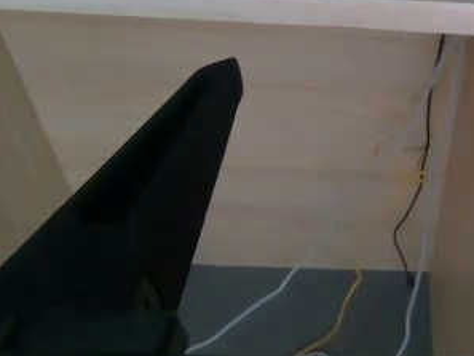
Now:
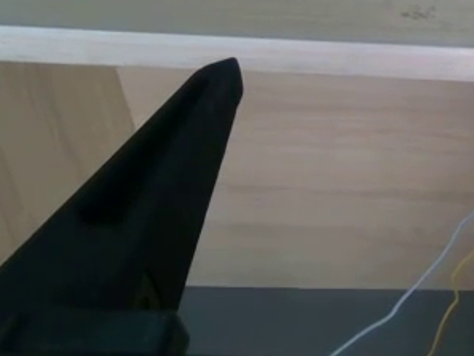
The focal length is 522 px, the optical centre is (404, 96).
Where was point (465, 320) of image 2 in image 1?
[371, 297]
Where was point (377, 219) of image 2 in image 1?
[280, 194]
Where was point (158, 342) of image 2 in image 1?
on the gripper
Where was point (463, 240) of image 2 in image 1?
[367, 217]
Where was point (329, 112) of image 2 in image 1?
hidden
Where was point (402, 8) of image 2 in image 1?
out of view
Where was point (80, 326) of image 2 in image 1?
on the gripper
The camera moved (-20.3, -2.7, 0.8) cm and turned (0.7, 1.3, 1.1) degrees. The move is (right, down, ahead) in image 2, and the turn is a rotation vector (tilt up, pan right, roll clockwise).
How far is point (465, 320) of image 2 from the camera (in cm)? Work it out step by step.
In image 1: (371, 297)
Lens distortion: small
Without the rotation = (371, 297) rotated by (-0.7, -1.3, -1.1) degrees = (363, 305)
Shift in x = 363 - 465 = -102 px
Pixels from centre = 363 - 404 = -41 px
Depth = (focal length * move right - pixels from centre * move ahead) / shift = (522 * (-20.3) - (-41) * 0.8) / (-102) = (-10596.6 - (-32.8)) / (-102) = -10563.8 / (-102) = 103.6 cm
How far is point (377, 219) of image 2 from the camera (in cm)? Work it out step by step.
In image 1: (280, 194)
Lens distortion: small
Without the rotation = (280, 194) rotated by (-0.7, -1.3, -1.1) degrees = (269, 204)
Shift in x = 269 - 377 = -108 px
Pixels from centre = 269 - 404 = -135 px
Depth = (focal length * move right - pixels from centre * move ahead) / shift = (522 * (-20.3) - (-135) * 0.8) / (-108) = (-10596.6 - (-108)) / (-108) = -10488.6 / (-108) = 97.1 cm
